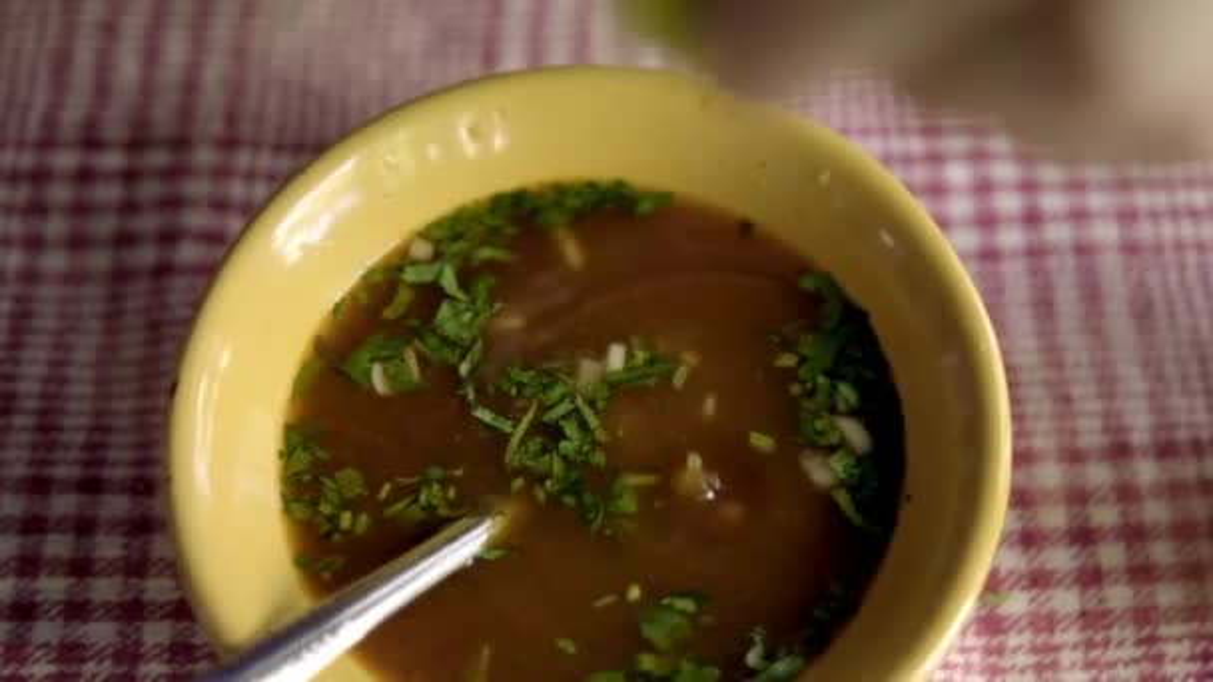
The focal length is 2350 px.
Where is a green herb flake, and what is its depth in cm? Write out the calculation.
Pixel: (386, 361)
Edges: (346, 357), (419, 377)
Size in pixels = √((419 - 346)² + (377 - 357)²) = 76 px
Real size ≈ 1.2 cm
Depth = focal length · real size / size in pixels = 2350 · 1.2 / 76 = 37.1 cm
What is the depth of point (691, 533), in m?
0.352
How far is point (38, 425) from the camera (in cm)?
38.7
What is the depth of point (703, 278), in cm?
37.3
